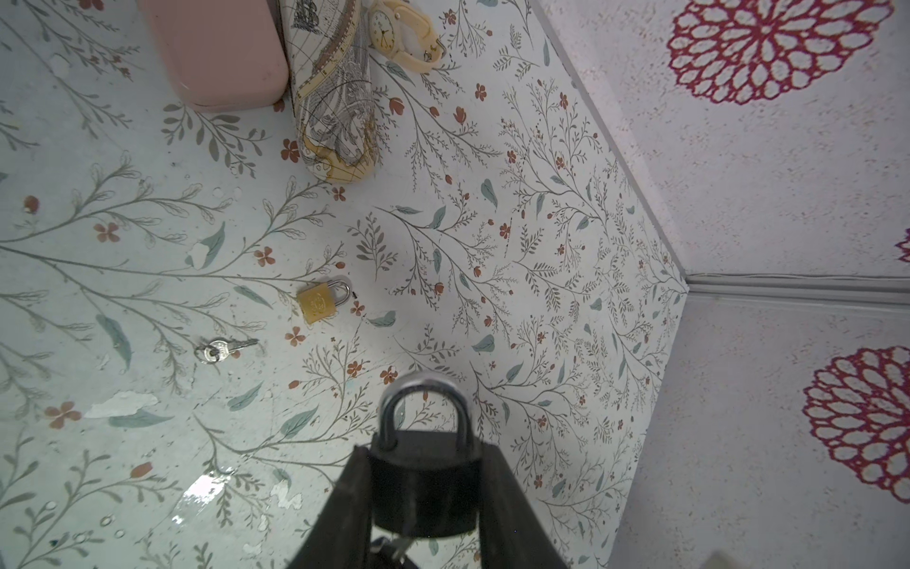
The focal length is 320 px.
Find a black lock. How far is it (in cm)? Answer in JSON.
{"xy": [424, 465], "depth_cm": 8.0}
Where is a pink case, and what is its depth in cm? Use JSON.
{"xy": [216, 38], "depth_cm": 19.5}
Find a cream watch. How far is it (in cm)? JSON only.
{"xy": [386, 30], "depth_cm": 26.3}
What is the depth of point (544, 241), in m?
0.412
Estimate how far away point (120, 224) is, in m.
0.198
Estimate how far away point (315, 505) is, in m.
0.270
